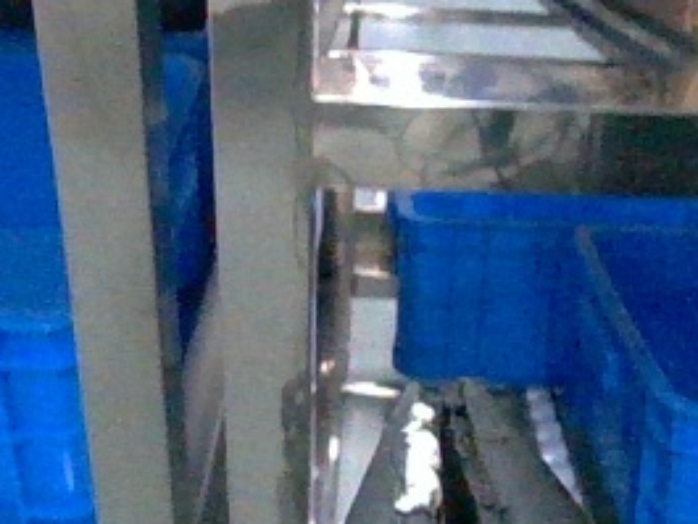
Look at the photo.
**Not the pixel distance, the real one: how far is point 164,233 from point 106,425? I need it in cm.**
~9.8 cm.

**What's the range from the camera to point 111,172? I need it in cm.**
~40.8 cm.

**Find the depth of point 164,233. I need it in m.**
~0.445 m.

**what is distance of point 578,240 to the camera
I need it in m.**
~0.882 m.

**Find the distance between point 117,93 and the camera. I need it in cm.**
~38.9 cm.

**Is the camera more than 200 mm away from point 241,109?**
Yes.

